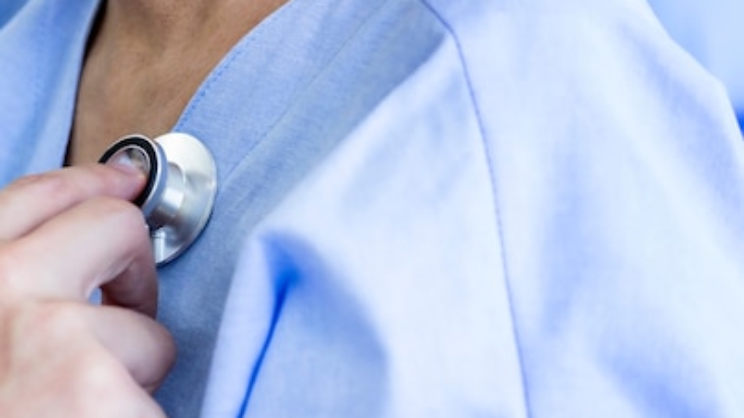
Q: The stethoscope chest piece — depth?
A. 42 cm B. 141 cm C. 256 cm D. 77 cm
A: D
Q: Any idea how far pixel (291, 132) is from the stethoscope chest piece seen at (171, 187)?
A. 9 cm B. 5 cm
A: B
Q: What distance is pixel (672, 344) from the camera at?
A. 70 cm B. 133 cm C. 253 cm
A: A
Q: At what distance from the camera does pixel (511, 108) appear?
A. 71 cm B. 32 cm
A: A
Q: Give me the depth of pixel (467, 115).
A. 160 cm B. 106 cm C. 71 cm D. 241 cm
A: C
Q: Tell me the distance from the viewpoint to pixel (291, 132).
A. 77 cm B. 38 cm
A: A
